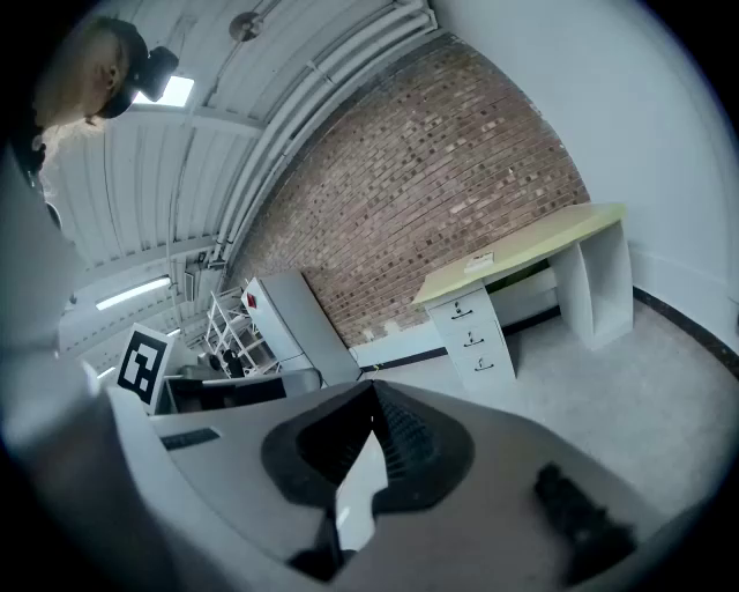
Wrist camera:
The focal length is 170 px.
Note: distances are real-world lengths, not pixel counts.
### How far is pixel (449, 271) located from pixel (405, 345)?
Somewhere around 95 centimeters.

### For my depth test, please say which of pixel (449, 271) and pixel (405, 345) is the farther object.
Pixel (405, 345) is more distant.

### farther from camera: pixel (245, 253) than pixel (387, 198)? (yes/no)
Yes.

### Please compute the straight-line distance between pixel (341, 175) and pixel (245, 253).
Around 215 centimeters, point to point.

### whats closer to the camera pixel (433, 152) or pixel (219, 235)
Pixel (433, 152) is nearer the lens.

